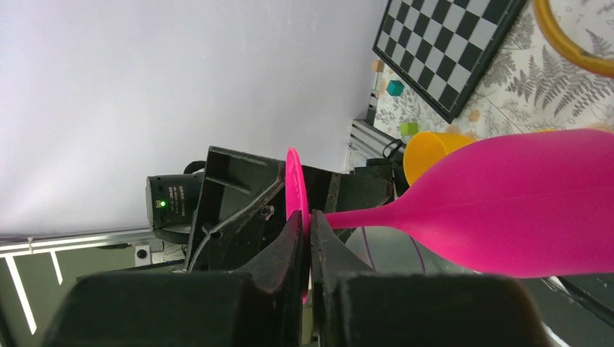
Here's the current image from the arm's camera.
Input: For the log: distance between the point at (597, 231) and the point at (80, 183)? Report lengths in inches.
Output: 34.6
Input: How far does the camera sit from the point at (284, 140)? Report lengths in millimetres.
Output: 849
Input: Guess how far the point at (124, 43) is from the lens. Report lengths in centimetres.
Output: 63.5
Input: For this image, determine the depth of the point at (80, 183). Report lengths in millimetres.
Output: 718
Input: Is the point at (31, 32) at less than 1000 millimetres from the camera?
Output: yes
